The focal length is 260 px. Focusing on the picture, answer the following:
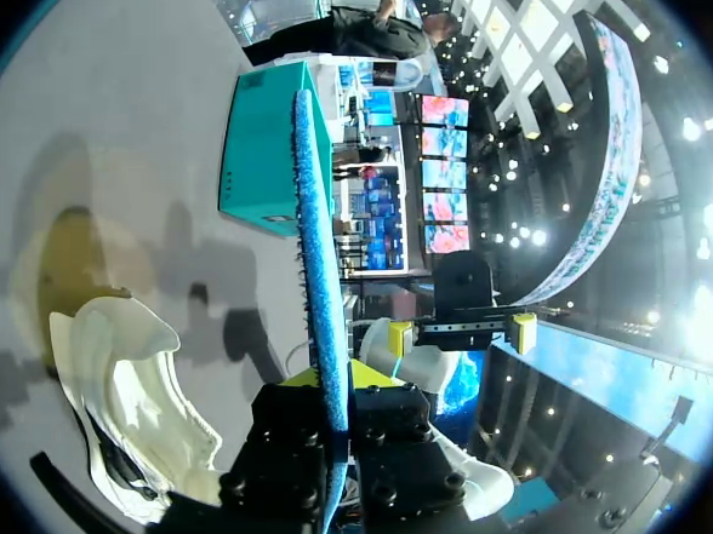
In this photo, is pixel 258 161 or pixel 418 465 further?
pixel 258 161

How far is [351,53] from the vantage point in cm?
122.1

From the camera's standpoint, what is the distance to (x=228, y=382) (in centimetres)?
37.3

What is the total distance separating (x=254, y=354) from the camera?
490 millimetres

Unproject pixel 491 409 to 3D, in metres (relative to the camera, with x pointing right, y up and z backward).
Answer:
(3.595, -3.778, -5.340)

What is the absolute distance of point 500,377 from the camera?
5.313 m

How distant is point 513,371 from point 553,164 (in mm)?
4665

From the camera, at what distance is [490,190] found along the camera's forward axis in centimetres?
599.8

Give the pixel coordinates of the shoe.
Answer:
[131, 389]

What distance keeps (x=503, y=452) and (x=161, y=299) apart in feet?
24.245

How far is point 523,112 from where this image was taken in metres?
3.861

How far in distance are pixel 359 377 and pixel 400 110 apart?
750.7cm

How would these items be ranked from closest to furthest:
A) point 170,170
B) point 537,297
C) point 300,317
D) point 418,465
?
point 418,465 → point 170,170 → point 300,317 → point 537,297

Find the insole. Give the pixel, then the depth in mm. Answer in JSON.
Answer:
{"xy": [319, 257], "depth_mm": 62}

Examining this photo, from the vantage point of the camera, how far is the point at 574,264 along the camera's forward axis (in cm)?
327.2

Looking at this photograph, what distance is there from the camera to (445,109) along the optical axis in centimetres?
587.9

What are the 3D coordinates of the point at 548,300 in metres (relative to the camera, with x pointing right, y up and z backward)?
(4.076, -0.712, -4.294)

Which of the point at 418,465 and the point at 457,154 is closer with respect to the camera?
the point at 418,465

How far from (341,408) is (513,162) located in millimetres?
6753
